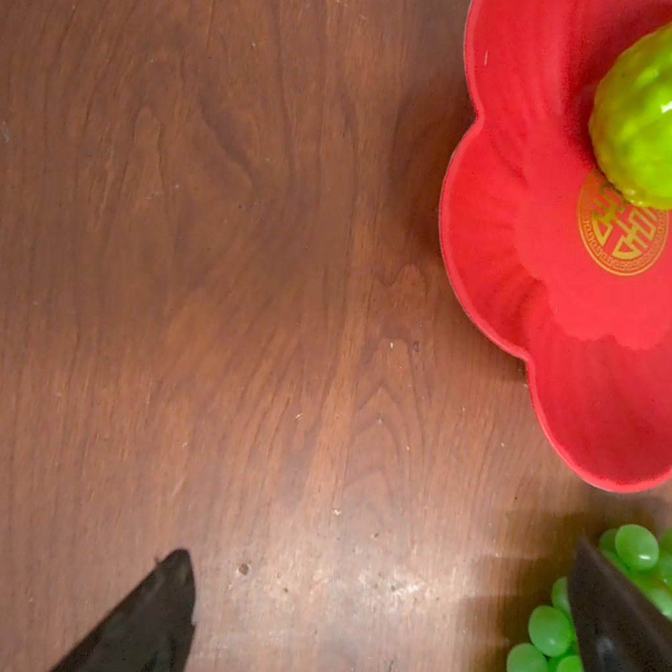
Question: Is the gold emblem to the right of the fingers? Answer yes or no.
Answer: Yes.

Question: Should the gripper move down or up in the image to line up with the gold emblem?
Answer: up

